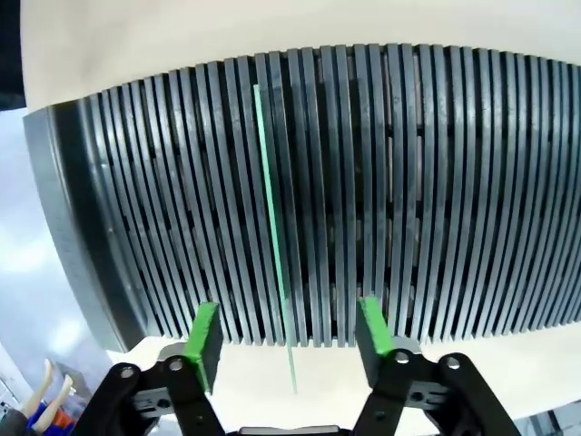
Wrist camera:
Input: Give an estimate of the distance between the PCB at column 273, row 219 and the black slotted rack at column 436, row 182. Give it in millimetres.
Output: 85mm.
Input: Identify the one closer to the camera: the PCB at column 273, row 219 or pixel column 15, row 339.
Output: The PCB at column 273, row 219.
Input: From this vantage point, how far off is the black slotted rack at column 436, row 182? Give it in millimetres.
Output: 155mm.
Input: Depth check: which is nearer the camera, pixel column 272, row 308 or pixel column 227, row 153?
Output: Pixel column 227, row 153.
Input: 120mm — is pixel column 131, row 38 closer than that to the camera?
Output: No.
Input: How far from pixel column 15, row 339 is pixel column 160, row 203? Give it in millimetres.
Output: 1969mm.
